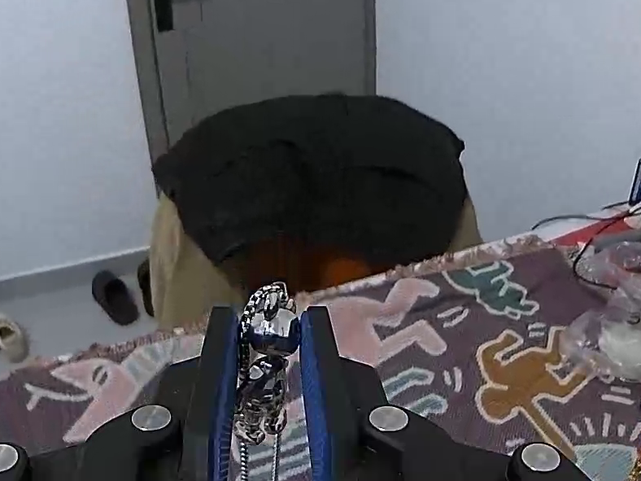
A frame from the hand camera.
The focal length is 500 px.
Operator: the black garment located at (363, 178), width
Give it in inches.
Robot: 9.5 inches.
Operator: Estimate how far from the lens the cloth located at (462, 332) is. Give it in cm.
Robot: 54.9 centimeters.
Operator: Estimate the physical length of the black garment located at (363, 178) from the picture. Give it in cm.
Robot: 49.0 centimeters.
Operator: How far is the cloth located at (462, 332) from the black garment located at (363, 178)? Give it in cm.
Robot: 29.2 centimeters.
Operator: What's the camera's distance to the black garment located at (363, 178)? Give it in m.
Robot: 0.756 meters.
